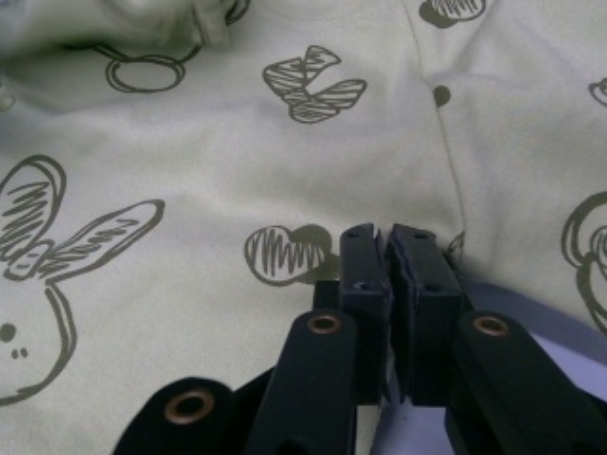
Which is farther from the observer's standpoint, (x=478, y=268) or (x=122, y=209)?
(x=122, y=209)

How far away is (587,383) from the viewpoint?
70 millimetres

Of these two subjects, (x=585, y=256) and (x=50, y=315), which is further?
(x=50, y=315)

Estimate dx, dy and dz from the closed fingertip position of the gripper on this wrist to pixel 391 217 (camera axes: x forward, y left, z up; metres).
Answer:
(-0.012, -0.002, 0.009)

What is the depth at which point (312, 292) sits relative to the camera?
94 millimetres

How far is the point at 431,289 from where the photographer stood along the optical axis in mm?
72

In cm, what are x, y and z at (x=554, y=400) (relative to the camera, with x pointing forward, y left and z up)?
(4.9, -3.2, -2.2)

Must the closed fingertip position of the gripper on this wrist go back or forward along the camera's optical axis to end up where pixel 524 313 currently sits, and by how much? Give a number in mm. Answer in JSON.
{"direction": "back", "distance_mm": 32}

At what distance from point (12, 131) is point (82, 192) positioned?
1.96 inches

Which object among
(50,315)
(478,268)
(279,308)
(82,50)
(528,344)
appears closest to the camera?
(528,344)

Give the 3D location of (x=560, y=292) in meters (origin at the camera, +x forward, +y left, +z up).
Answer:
(0.078, -0.052, -0.013)

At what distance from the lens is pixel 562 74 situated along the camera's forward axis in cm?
11.8

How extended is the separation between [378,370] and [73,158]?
0.141 meters

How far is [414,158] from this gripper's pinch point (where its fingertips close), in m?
0.031

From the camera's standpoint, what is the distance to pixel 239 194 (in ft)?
0.439

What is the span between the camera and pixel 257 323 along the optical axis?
0.115 meters

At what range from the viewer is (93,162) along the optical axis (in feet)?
0.518

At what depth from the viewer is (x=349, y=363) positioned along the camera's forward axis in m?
0.060

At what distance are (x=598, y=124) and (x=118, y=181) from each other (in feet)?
0.508

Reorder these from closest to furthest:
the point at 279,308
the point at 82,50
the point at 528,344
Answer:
the point at 528,344 → the point at 279,308 → the point at 82,50

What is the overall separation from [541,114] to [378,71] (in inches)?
2.16

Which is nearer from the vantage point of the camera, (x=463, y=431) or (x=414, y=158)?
(x=463, y=431)

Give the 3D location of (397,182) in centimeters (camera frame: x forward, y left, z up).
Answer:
(10.4, -2.4, 1.1)

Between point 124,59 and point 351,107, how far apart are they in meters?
0.101

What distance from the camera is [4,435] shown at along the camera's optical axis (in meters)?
0.117

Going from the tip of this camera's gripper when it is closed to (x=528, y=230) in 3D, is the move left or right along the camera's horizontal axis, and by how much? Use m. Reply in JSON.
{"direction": "right", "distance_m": 0.029}

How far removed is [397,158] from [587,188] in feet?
0.170
